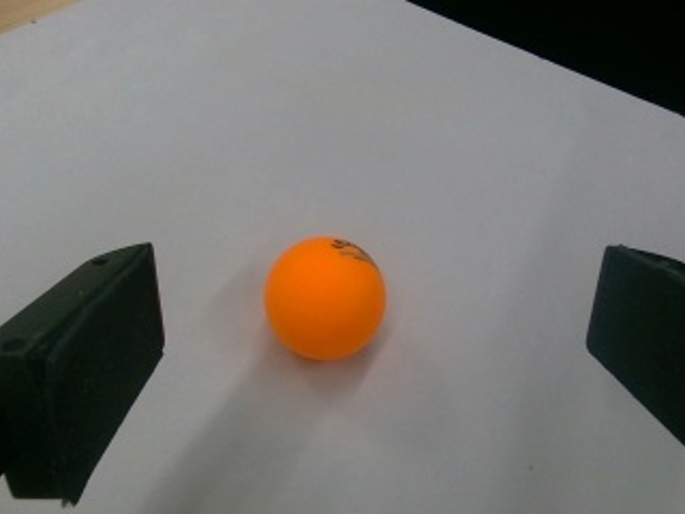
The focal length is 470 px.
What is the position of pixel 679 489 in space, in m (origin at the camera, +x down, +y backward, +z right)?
(0.079, -0.160, 0.114)

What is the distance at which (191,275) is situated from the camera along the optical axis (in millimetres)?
173

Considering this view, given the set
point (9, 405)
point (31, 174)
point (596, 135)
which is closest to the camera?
point (9, 405)

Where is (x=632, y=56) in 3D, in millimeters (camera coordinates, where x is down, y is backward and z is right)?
(-169, -399, 245)

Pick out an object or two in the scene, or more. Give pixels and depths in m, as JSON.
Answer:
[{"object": "ball", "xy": [326, 296], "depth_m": 0.139}]

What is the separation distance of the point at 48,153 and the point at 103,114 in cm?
3.3

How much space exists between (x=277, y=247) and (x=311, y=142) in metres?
0.07

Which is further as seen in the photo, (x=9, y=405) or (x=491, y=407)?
(x=491, y=407)

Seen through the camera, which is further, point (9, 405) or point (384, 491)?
point (384, 491)

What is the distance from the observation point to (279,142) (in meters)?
0.22

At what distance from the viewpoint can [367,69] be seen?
0.902 ft

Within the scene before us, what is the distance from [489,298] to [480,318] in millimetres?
11

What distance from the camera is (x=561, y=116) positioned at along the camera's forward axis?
0.28 meters

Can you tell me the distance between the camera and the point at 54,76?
0.22 m

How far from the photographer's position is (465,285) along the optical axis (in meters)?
0.19

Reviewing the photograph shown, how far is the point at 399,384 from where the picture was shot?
0.16 m

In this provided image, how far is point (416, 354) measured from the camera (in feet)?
0.56

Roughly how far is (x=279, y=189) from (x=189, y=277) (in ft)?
0.19
